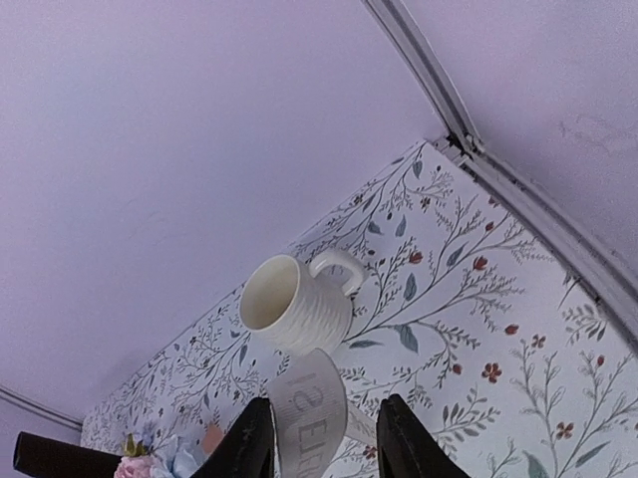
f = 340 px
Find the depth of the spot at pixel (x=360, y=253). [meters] around 0.409 metres
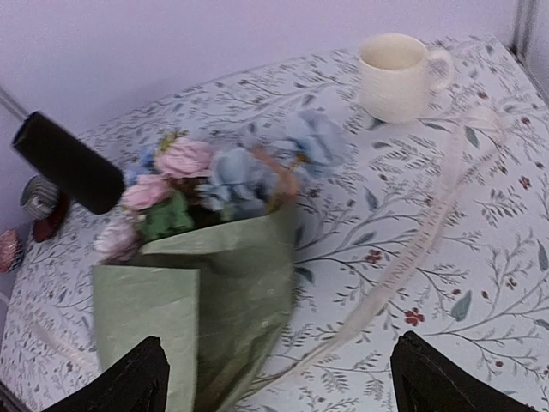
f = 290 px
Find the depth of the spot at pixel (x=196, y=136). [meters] around 0.482 metres
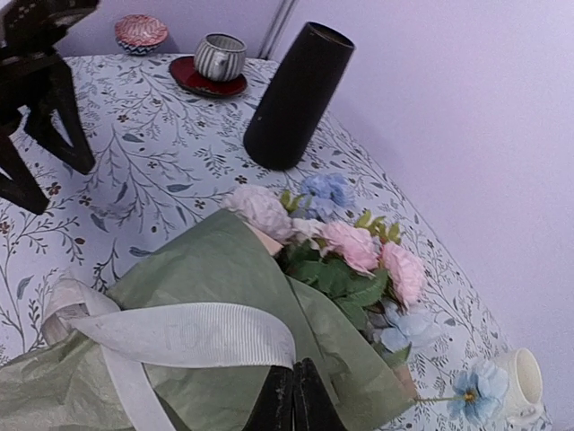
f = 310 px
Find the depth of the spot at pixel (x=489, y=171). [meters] around 0.443 metres
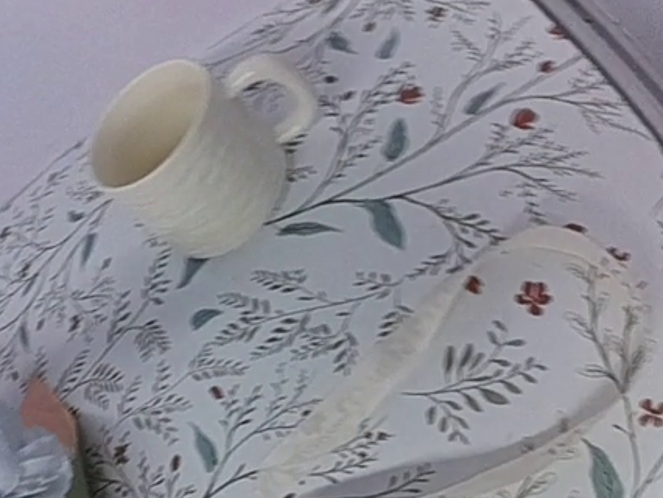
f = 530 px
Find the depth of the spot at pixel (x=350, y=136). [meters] around 0.323 metres
